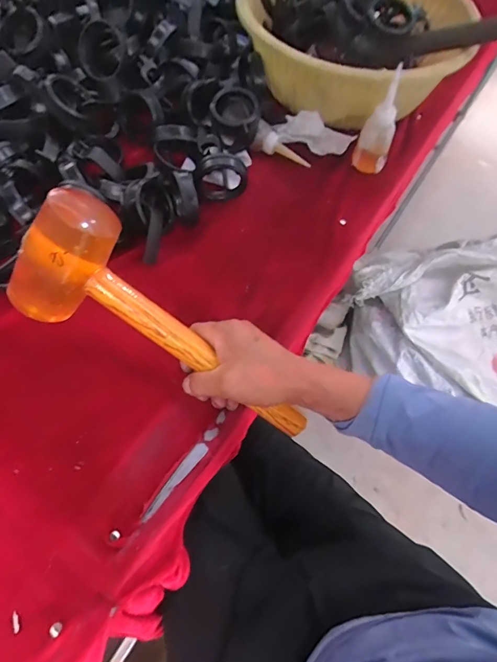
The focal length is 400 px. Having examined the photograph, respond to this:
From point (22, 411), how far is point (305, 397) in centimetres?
29.5

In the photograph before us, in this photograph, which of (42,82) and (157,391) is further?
(42,82)

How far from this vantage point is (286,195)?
61.3 cm

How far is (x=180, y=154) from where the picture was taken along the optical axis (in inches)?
24.58

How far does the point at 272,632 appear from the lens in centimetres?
42.3

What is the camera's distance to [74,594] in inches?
13.79

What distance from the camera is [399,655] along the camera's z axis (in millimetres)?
360

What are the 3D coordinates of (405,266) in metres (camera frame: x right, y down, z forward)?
(0.404, -0.167, 1.043)

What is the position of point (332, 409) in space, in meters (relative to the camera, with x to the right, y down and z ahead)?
(0.078, 0.072, 0.375)

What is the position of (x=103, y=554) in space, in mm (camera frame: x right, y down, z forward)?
(-130, 201, 364)

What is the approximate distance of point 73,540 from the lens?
366 mm

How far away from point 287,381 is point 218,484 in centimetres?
28.0

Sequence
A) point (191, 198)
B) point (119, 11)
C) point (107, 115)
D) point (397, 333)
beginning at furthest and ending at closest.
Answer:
point (397, 333), point (119, 11), point (107, 115), point (191, 198)

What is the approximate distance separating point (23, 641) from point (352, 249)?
0.575 m

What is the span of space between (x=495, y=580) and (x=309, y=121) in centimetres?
128.8

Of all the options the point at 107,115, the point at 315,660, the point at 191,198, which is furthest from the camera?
the point at 107,115

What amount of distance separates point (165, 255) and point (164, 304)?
71 millimetres

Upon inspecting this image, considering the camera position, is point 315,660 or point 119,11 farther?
point 119,11

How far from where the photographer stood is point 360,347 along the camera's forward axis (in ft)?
3.607

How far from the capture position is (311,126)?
633 mm

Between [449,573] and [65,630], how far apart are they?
1.405 feet

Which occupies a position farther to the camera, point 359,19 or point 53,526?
point 359,19

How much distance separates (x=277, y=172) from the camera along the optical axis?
0.627 metres
